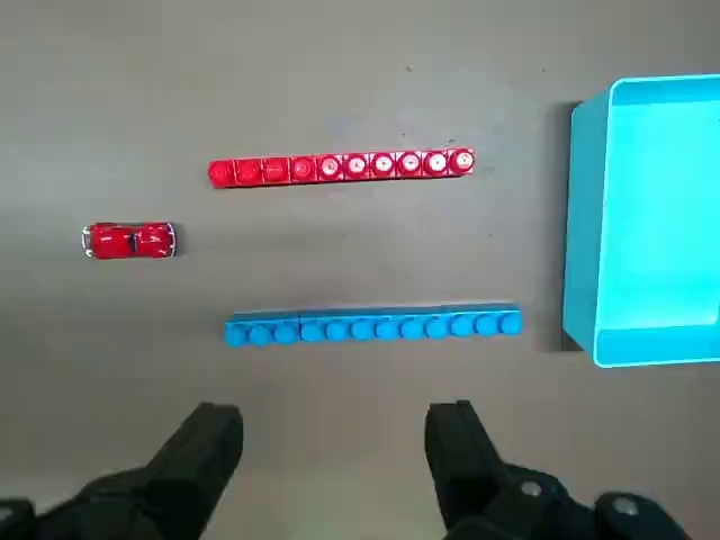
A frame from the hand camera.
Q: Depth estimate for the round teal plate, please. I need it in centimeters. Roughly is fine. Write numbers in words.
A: not found
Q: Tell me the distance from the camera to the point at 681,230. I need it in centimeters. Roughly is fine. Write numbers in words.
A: fifty-seven centimetres
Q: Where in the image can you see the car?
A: 129,241
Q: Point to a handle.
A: not visible
